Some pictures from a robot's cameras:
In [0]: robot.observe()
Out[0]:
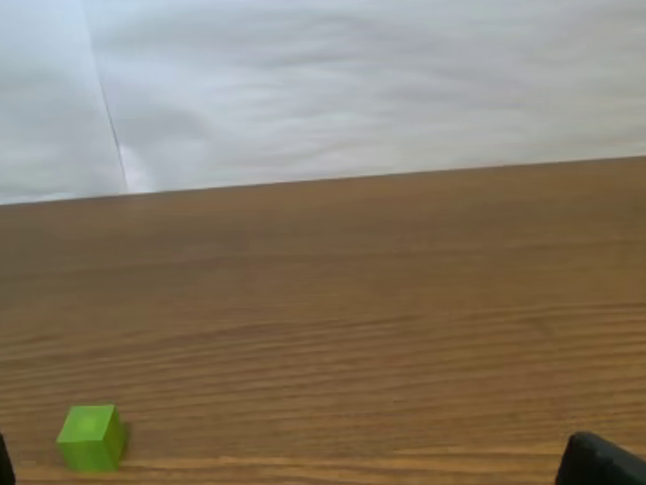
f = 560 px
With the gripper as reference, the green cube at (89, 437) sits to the left.
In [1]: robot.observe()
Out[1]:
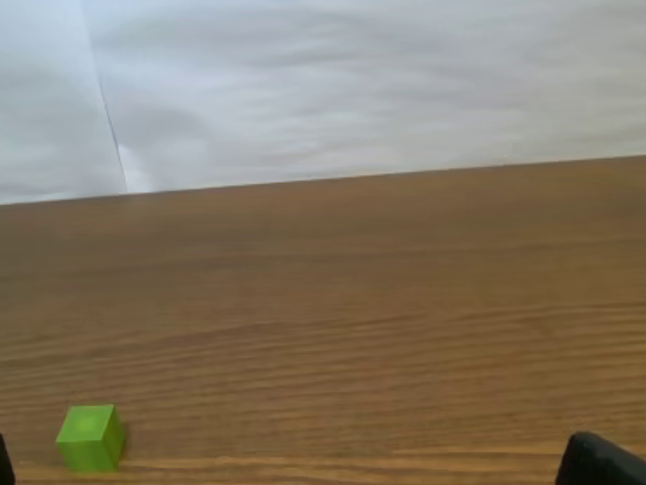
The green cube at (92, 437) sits 9.3 inches from the gripper's fingertips.
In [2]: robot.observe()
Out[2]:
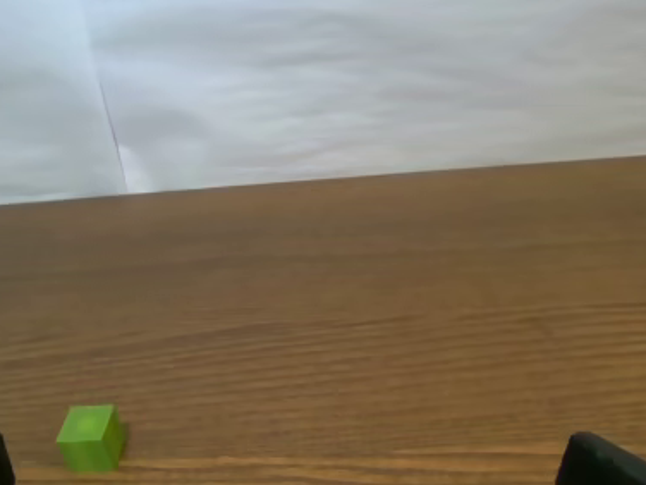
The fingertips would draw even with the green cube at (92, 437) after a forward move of 5.3 inches.
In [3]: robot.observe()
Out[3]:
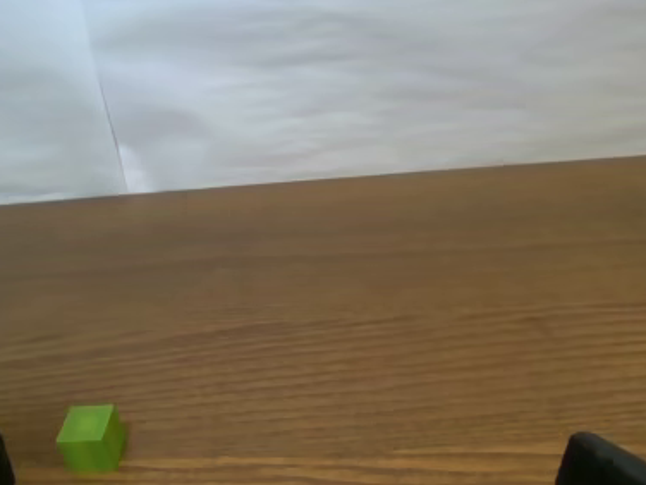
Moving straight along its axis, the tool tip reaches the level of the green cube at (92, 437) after 5.3 inches.
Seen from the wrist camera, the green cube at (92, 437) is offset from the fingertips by 4.5 inches left.
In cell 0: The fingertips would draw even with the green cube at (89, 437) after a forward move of 5.3 inches.
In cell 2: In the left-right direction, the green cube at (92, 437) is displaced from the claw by 4.5 inches left.
